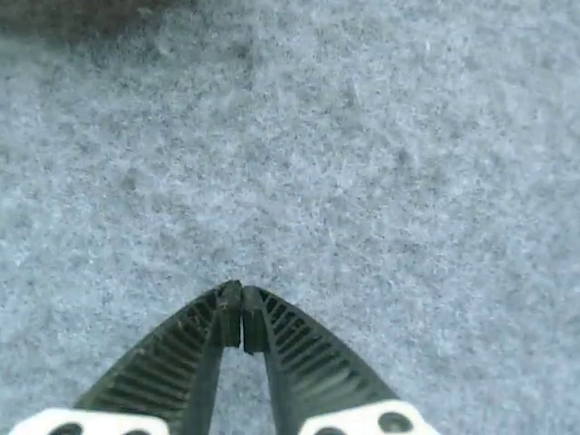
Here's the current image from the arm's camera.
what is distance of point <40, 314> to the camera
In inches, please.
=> Looks like 5.6 in.
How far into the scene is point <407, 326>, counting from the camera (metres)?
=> Point <407, 326> sits about 0.136 m away.
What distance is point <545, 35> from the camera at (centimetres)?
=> Close to 14.8 cm.
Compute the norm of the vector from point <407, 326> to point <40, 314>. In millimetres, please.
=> My estimate is 124 mm.
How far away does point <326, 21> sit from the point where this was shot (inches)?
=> Somewhere near 6.0 in.
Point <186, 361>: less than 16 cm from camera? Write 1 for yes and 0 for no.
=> 1
